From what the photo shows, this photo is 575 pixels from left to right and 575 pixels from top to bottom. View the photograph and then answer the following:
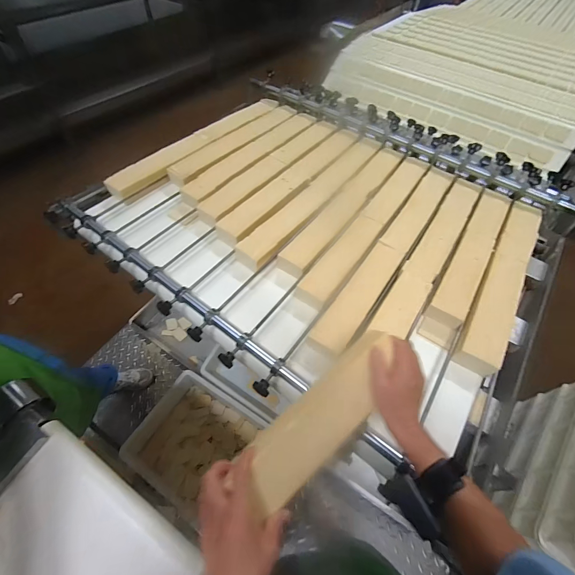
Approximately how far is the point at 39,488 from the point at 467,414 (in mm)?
820

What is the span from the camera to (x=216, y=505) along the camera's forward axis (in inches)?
14.62

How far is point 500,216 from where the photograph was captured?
865mm

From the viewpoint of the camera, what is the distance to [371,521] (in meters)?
1.258

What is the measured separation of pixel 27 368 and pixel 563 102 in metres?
2.123

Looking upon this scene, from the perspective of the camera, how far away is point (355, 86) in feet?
4.684

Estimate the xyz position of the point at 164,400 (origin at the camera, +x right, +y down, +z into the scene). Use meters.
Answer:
(-0.543, 0.500, 1.336)

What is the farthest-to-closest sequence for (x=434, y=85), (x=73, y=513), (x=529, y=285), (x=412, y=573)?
(x=434, y=85) → (x=412, y=573) → (x=529, y=285) → (x=73, y=513)

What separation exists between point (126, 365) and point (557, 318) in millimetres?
2657

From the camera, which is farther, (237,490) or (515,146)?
(515,146)

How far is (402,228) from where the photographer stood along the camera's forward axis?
82.4cm

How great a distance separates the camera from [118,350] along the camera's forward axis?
5.197ft

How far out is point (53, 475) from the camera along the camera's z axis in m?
0.551

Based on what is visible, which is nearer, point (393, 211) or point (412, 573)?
point (393, 211)

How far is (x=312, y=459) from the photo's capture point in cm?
43.5

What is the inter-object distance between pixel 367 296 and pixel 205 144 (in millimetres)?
751

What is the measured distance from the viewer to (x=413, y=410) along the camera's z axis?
17.17 inches

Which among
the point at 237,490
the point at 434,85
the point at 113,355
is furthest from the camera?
the point at 113,355

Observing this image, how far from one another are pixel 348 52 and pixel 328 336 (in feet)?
4.866

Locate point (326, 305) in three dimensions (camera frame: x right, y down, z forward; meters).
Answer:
(0.088, 0.042, 0.679)

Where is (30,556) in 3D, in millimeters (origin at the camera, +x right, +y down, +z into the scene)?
(-442, 462, 520)

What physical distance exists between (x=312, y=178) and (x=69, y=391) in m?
0.952

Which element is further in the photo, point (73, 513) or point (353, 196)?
point (353, 196)
